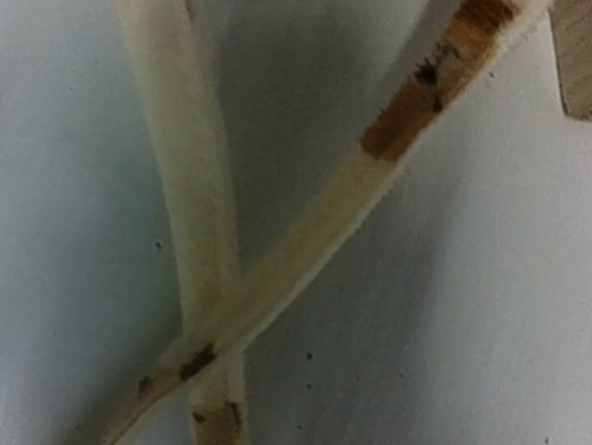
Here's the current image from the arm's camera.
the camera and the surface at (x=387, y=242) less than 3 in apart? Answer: Nope
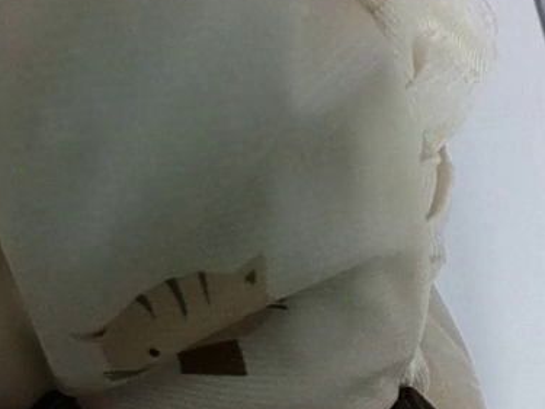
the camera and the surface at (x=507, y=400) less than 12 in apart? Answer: Yep
